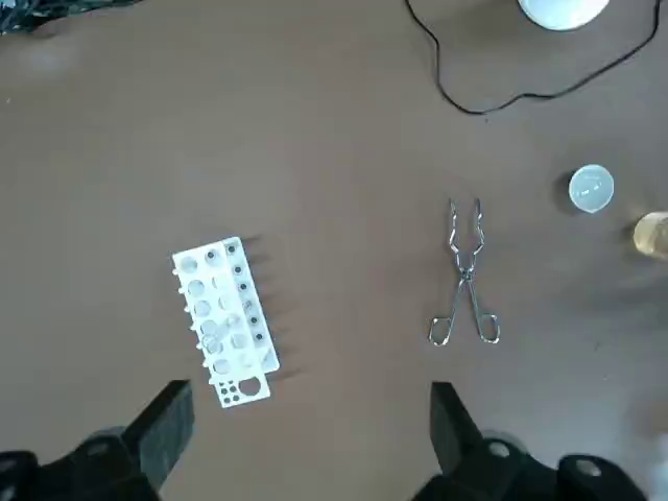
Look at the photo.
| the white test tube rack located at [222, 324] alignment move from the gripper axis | 0.15 metres to the left, 0.09 metres down |
